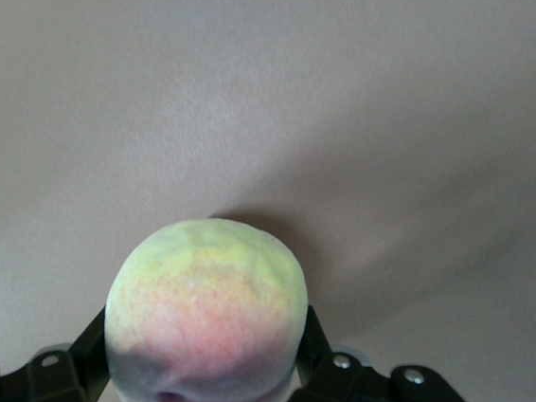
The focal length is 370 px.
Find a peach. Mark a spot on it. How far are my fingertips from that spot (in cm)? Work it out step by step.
Where the fingertips would meet: at (211, 319), depth ≈ 16.4 cm
Peach: at (206, 315), depth ≈ 10.7 cm
Forward = object depth - fingertip depth = 10.7 - 16.4 = -5.7 cm
Right of the fingertips ≈ 0.2 cm
Down from the fingertips ≈ -2.2 cm
Straight-line distance = sqrt(forward^2 + right^2 + down^2) = sqrt((-5.7)^2 + 0.2^2 + (-2.2)^2) = 6.1 cm
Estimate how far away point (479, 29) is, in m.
0.136
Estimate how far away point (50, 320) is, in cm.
19.4
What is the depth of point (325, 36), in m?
0.150
